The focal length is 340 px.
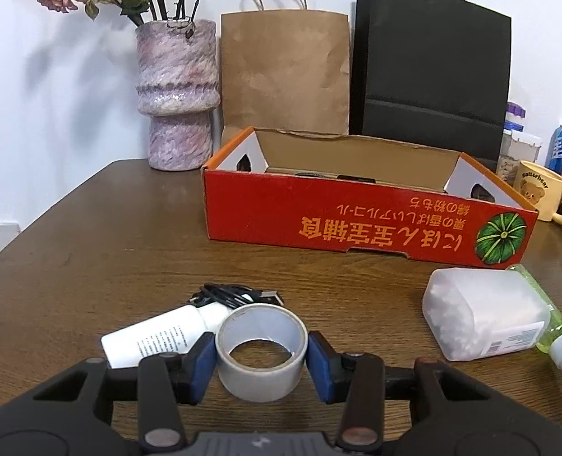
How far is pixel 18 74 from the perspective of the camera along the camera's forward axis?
1.701ft

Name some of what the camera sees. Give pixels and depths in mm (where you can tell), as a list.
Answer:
- open red cardboard box (364,222): 294 mm
- coiled black cable (235,296)
- black bag (431,73): 444 mm
- white tube (161,337): 171 mm
- brown paper bag (285,73): 495 mm
- grey tape roll (262,353): 199 mm

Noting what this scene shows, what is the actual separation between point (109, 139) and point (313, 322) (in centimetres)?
58.2

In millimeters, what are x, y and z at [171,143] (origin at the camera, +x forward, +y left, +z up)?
(496, 169, 135)

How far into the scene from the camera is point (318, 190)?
0.933 feet

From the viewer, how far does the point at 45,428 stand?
47 mm

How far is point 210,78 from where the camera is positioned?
0.475m

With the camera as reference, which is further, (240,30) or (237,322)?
(240,30)

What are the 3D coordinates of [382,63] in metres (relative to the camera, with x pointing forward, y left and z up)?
(0.443, -0.152, 0.246)

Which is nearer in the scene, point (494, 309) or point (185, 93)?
point (494, 309)

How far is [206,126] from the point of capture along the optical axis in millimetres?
525

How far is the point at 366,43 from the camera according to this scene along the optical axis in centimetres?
44.4

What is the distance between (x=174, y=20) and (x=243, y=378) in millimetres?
472

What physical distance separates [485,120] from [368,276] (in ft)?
1.294

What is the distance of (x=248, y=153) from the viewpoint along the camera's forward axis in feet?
1.425

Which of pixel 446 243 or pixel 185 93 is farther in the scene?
pixel 185 93

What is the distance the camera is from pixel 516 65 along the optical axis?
517 millimetres

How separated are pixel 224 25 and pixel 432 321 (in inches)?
20.58
